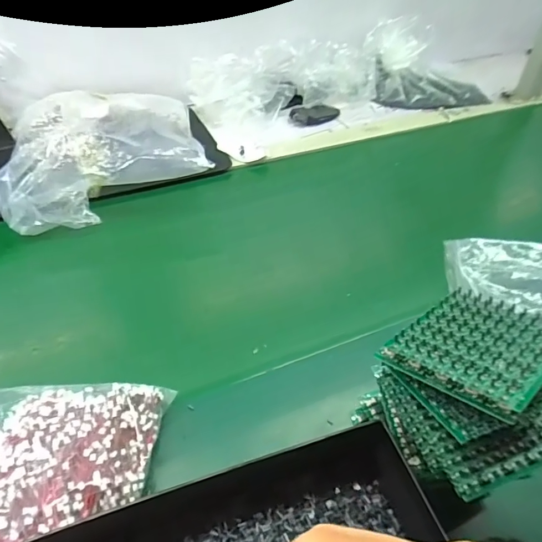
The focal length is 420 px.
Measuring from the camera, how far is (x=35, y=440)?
0.315 metres

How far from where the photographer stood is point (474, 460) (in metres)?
0.258

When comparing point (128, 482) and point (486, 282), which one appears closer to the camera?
point (128, 482)

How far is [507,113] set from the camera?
3.032 ft

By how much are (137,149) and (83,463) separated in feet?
1.335

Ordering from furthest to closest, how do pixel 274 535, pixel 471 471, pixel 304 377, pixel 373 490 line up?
1. pixel 304 377
2. pixel 373 490
3. pixel 274 535
4. pixel 471 471

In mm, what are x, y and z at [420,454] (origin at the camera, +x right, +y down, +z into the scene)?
(101, 123, 283)

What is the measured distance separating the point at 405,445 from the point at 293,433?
0.425ft

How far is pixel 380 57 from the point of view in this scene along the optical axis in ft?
3.145

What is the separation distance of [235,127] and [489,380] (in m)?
0.717

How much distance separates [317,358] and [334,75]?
0.721 metres

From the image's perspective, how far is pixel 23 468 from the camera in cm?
30.2

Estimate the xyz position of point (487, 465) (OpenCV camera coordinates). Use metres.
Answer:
(0.132, 0.118, 0.256)

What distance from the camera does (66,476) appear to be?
11.86 inches

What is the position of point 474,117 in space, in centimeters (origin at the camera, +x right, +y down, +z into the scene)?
(45.8, -34.7, 94.8)

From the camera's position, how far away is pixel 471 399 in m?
0.239

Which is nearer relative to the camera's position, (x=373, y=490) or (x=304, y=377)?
(x=373, y=490)

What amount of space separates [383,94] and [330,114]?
0.154 meters

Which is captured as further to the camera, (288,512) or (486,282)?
(486,282)

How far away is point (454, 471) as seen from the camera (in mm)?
254

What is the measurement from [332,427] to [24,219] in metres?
0.483

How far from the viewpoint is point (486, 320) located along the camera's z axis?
0.278 m

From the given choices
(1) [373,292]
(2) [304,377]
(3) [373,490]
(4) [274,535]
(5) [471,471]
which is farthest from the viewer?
(1) [373,292]
